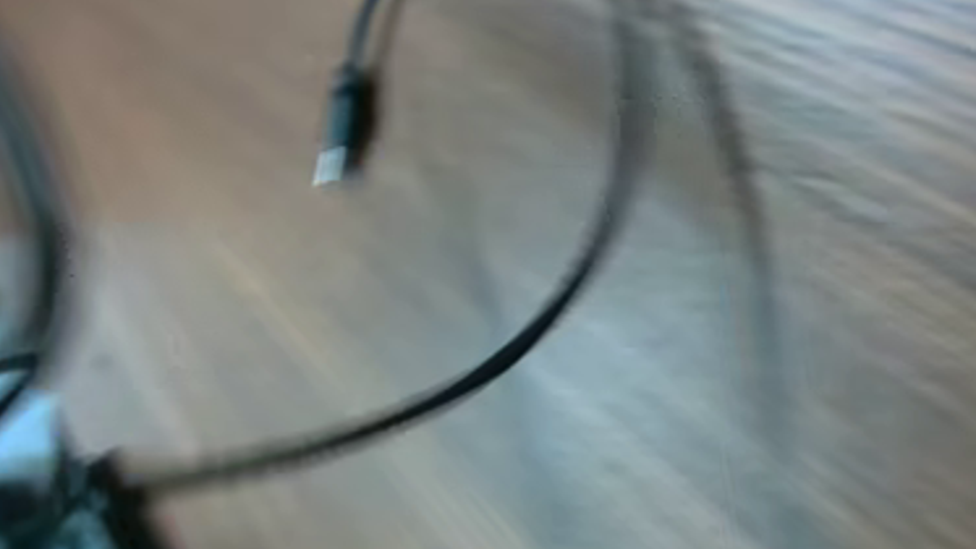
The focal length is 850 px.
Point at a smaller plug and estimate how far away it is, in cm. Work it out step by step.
Location: (351, 111)
Edge pixels: (338, 181), (361, 70)
Size in the image = √((361 − 338)² + (181 − 70)²) = 113 px
Physical size ≈ 3.4 cm
Depth = focal length × physical size ÷ size in the image = 850 × 3.4 ÷ 113 = 25.6 cm
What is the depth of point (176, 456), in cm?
42.2
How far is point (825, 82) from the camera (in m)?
0.138
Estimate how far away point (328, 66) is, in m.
0.250
